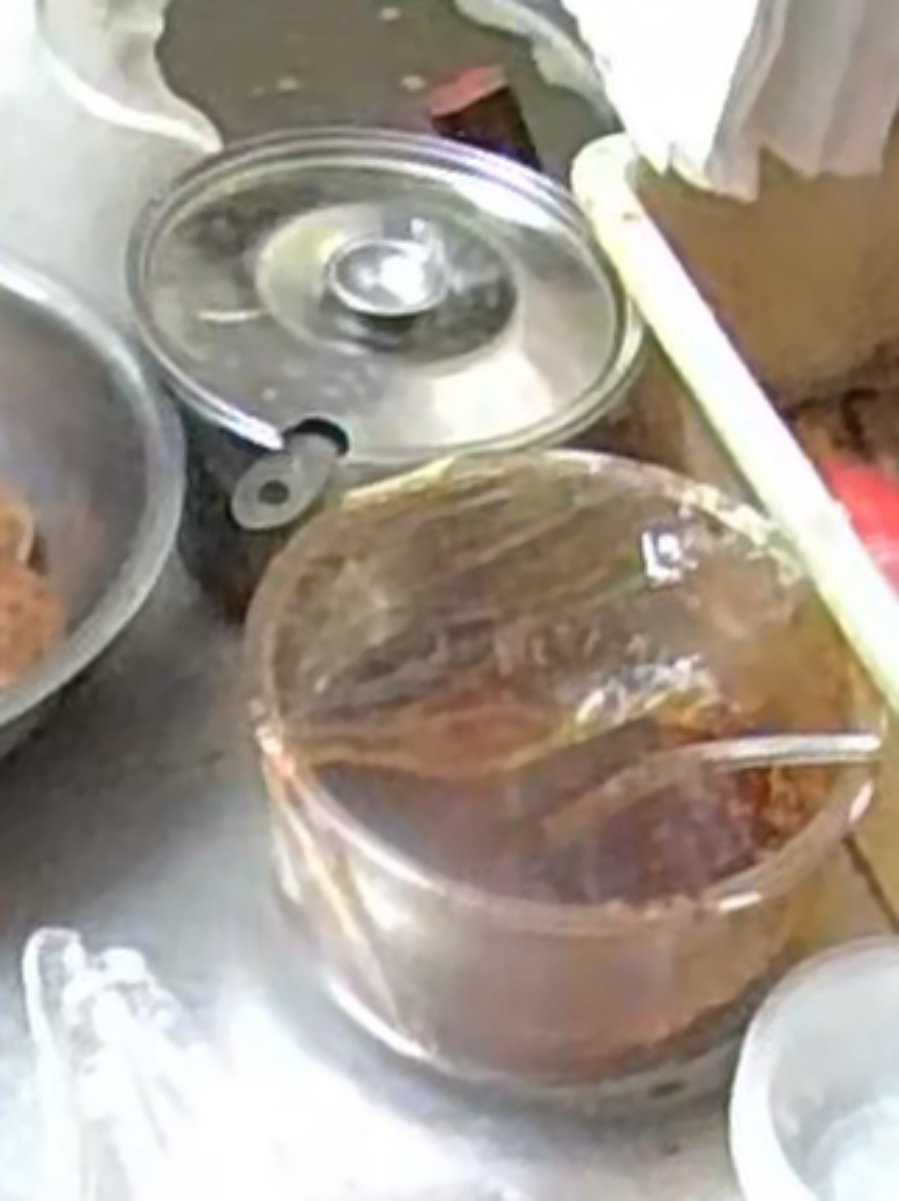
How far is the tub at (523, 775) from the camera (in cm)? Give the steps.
Edges: (551, 451), (551, 1099)
Real size ≈ 19.0 cm
Size in the image = 1099 − 451 = 648 px
Focal length ≈ 2170 px
Distance from the camera = focal length × real size / size in the image = 2170 × 19.0 / 648 = 63.6 cm
